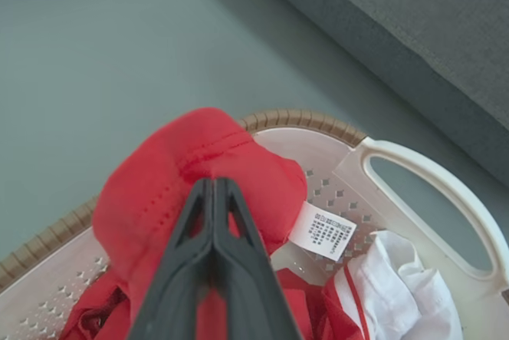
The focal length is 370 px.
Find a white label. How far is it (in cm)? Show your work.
Position in the image: (324, 230)
Edges: (313, 253), (331, 213)
Apparent size = √((331 − 313)² + (253 − 213)²) = 44 px
True size ≈ 2.4 cm
Depth = focal length × true size / apparent size = 370 × 2.4 / 44 = 20.2 cm
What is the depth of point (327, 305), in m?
0.23
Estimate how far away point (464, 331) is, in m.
0.22
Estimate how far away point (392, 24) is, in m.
0.32
